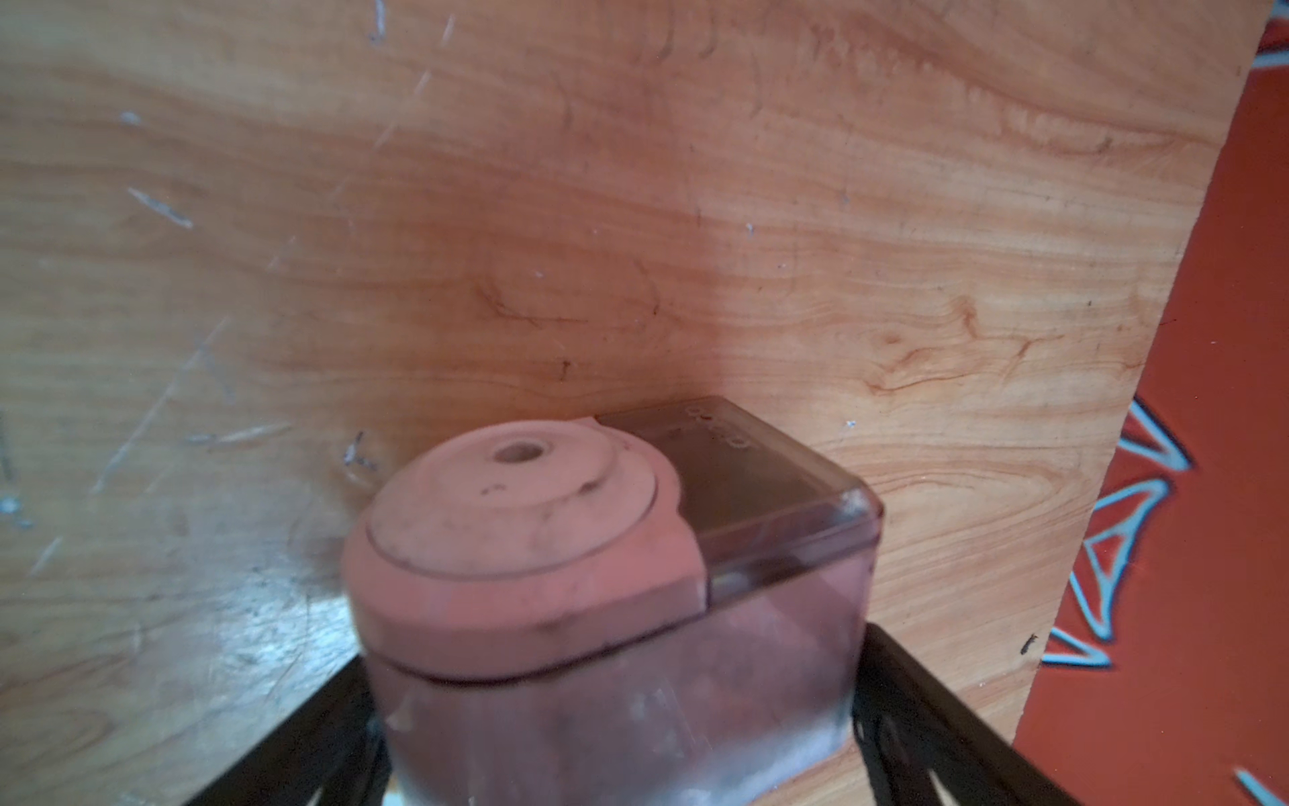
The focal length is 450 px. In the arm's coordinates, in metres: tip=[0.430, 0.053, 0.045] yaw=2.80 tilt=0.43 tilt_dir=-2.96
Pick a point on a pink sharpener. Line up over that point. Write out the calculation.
Pink sharpener: pixel (557, 545)
Going straight down, the gripper lands at: (635, 652)
Gap right in the image ≈ -0.019 m
Gap up in the image ≈ 0.038 m
Image right, in the arm's axes = (cos(yaw), sin(yaw)) = (cos(2.80), sin(2.80)) = (-0.942, 0.335)
Image up, in the arm's axes = (-sin(yaw), cos(yaw)) = (-0.335, -0.942)
Move = gap right × image right + gap up × image up = -0.019 × (-0.942, 0.335) + 0.038 × (-0.335, -0.942) = (0.005, -0.042) m
Goal = tip + move = (0.430, 0.053) + (0.005, -0.042) = (0.435, 0.011) m
Distance to move = √(0.005² + (-0.042)²) = 0.042 m
Lined up to begin with (within 0.02 m)? 0.042 ≥ 0.02, so no
